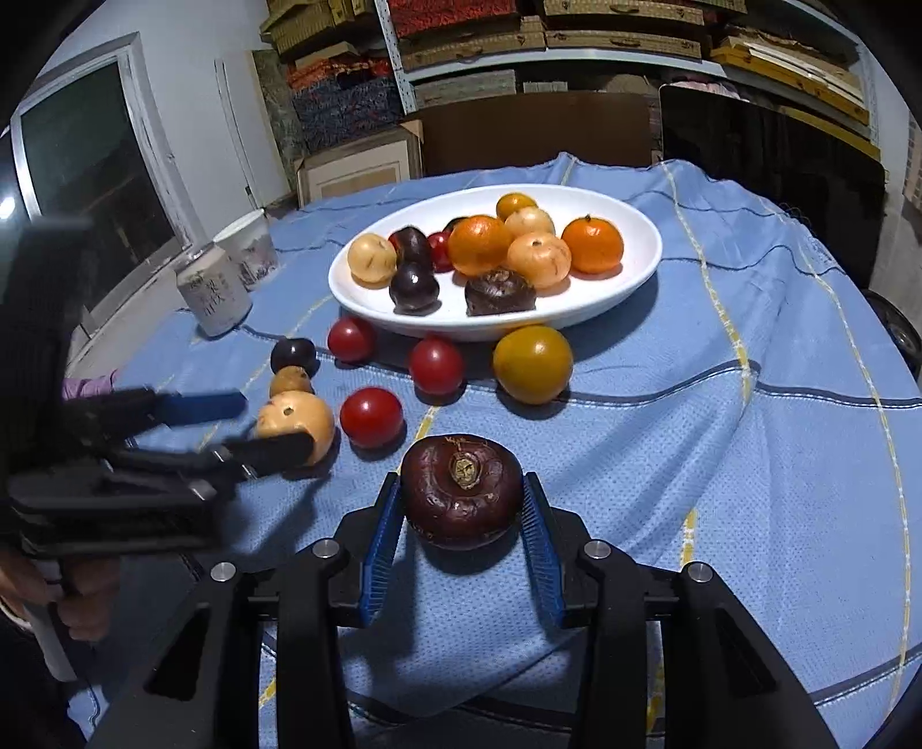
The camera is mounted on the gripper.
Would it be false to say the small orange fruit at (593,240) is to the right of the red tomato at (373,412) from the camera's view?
no
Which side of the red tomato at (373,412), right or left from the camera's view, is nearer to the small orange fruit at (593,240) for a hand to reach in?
right
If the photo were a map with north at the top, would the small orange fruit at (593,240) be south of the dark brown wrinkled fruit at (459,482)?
no
